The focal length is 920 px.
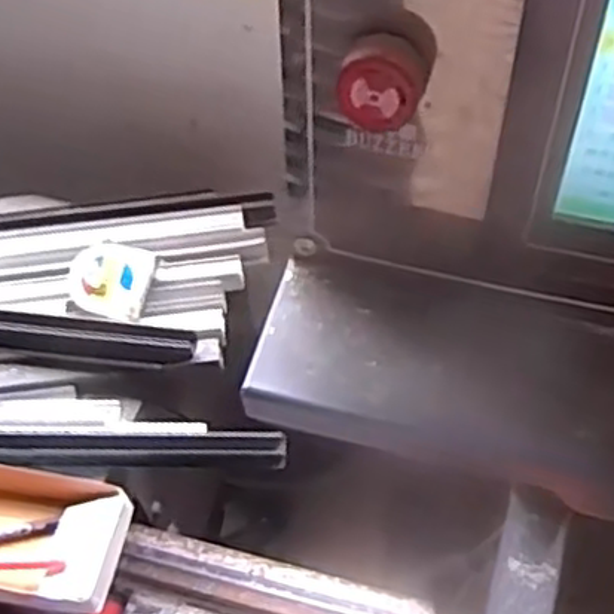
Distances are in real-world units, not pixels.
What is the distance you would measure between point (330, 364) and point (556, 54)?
0.500 feet

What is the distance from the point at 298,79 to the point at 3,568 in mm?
517

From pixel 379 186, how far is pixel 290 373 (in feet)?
0.274

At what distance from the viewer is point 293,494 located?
1523 mm

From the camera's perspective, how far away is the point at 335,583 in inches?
32.56

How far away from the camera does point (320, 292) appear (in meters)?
0.398

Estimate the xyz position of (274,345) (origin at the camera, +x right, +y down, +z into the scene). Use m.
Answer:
(-0.013, 0.017, 0.386)

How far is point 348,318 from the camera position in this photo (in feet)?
1.287

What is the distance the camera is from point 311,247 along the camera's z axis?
39.9cm

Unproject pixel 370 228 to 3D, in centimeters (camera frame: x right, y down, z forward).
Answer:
(2.7, -3.2, 38.8)

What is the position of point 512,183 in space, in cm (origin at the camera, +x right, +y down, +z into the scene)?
(7.4, -4.3, 33.4)

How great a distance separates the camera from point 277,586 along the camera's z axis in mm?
805

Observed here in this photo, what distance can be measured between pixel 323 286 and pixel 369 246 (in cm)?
2.6

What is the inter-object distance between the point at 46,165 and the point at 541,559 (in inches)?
30.45

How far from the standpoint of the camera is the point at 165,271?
32.79 inches

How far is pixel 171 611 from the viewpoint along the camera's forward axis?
805mm

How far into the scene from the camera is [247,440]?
0.762 metres
